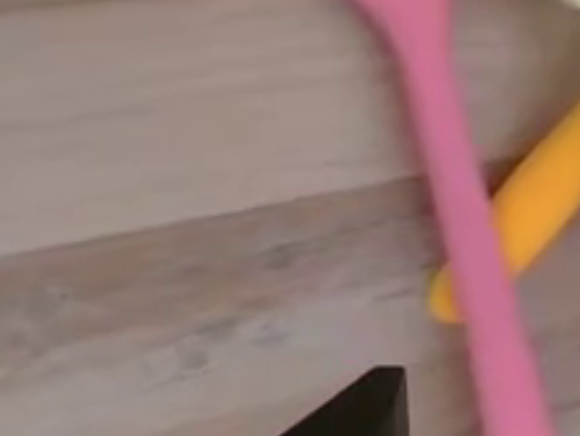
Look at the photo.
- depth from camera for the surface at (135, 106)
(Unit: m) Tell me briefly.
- 0.159 meters, roughly.
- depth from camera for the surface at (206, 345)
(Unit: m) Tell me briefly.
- 0.179 meters, roughly.
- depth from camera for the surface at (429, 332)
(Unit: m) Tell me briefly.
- 0.189 meters, roughly.
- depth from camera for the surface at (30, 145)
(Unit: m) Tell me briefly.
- 0.158 meters, roughly.
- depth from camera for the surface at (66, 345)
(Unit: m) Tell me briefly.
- 0.173 meters, roughly.
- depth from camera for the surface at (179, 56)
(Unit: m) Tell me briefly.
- 0.157 meters, roughly.
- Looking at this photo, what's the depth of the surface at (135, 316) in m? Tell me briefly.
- That's 0.173 meters.
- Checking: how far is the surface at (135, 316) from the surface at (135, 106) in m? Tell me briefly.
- Somewhere around 0.041 meters.
